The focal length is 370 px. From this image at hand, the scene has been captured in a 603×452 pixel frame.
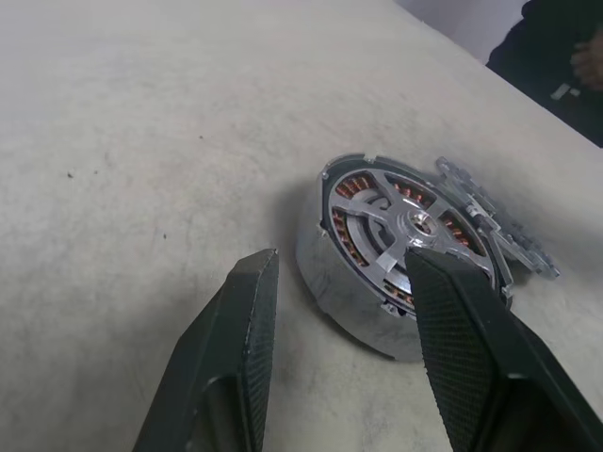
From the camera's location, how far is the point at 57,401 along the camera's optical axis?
0.10 m

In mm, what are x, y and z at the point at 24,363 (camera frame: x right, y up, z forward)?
(-77, -38, 101)

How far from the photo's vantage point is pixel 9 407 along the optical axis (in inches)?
3.67

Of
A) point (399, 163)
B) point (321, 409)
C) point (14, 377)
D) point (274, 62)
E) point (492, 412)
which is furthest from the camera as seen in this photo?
point (274, 62)

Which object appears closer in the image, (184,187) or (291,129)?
(184,187)

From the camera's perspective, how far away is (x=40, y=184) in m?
0.14

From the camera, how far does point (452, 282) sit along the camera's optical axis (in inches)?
2.95

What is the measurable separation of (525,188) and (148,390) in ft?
1.12

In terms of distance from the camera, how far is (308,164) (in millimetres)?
216

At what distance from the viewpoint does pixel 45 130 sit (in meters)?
0.16

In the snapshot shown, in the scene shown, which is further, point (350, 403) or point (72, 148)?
point (72, 148)

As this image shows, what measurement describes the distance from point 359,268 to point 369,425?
5.3cm

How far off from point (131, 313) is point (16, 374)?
0.108 ft

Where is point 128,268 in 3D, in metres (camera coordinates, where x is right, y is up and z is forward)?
(-0.062, -0.015, 0.132)

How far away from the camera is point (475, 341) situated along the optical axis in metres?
0.06

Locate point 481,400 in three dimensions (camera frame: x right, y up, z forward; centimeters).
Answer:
(3.1, -3.0, 6.3)

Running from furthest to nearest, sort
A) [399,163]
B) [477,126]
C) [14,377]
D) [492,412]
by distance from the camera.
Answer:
[477,126] > [399,163] > [14,377] > [492,412]

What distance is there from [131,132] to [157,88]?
47 mm

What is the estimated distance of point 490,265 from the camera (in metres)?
0.17

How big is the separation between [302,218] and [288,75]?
0.581ft

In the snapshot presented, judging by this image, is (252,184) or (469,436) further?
(252,184)

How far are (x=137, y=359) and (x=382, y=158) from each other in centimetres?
14.3

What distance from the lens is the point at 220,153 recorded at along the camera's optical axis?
194 mm
